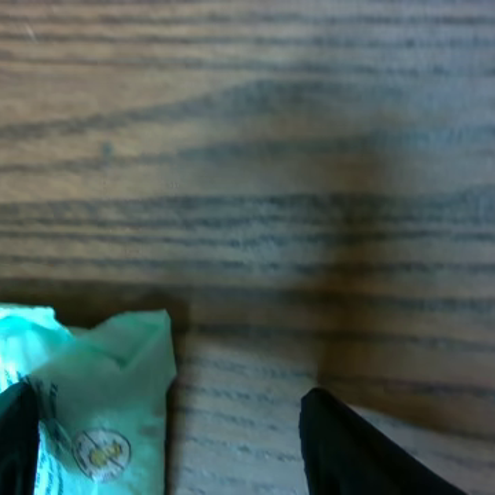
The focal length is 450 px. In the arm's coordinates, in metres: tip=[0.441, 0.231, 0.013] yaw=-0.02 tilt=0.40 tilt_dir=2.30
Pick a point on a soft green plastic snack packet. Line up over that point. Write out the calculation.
Soft green plastic snack packet: pixel (98, 371)
Going straight down, the gripper lands at: (202, 373)
Offset right in the picture ~ -0.015 m
Offset up in the picture ~ 0.010 m
Picture right, in the arm's axes = (cos(yaw), sin(yaw)) = (cos(-0.02), sin(-0.02)) = (1.000, -0.020)
Picture up, in the arm's axes = (-sin(yaw), cos(yaw)) = (0.020, 1.000)
Move = offset right * picture right + offset up * picture up = -0.015 * (1.000, -0.020) + 0.010 * (0.020, 1.000) = (-0.015, 0.010) m
New position = tip + move = (0.441, 0.231) + (-0.015, 0.010) = (0.426, 0.241) m
Length of the move = sqrt((-0.015)**2 + 0.010**2) = 0.018 m
Already lined up (within 0.02 m)? 0.018 < 0.02, so yes
